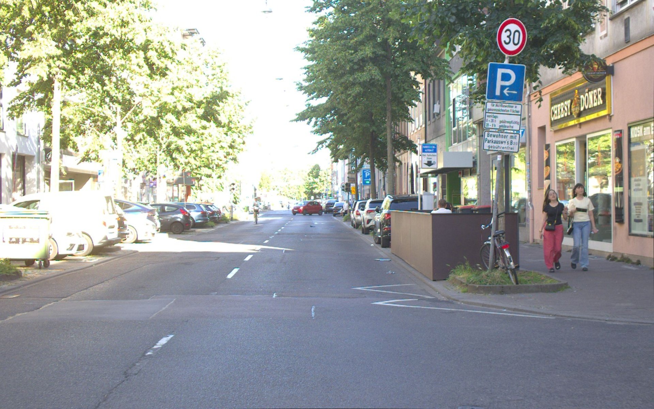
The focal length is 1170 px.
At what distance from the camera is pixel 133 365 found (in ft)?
36.3

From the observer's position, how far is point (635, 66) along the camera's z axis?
24292 mm

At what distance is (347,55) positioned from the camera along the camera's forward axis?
4513 centimetres

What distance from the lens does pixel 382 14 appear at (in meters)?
44.4

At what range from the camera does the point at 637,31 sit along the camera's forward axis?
2432cm

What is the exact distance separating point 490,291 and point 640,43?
8.22 metres

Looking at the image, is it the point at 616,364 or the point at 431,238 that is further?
the point at 431,238

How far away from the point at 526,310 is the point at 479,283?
2.45 meters

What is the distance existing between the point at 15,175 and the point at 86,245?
19992mm

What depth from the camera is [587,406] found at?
8.87m

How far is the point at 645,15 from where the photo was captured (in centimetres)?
2376

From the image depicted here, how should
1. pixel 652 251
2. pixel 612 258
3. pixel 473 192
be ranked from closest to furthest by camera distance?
1. pixel 652 251
2. pixel 612 258
3. pixel 473 192

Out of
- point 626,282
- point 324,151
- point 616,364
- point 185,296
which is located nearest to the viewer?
point 616,364

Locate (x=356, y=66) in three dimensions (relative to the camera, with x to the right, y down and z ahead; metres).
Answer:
(1.23, -5.15, 45.31)

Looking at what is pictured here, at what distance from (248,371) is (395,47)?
1472 inches

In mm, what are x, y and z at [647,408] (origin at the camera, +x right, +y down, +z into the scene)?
(2437, 1557, 8808)

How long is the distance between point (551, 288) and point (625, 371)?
8.82m

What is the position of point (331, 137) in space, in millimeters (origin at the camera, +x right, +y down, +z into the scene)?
(372, -3287, 61377)

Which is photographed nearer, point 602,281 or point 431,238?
point 602,281

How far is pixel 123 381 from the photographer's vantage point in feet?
33.1

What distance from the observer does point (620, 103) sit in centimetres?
2544

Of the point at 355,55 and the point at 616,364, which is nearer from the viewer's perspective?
the point at 616,364

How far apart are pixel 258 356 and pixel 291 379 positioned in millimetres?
1684
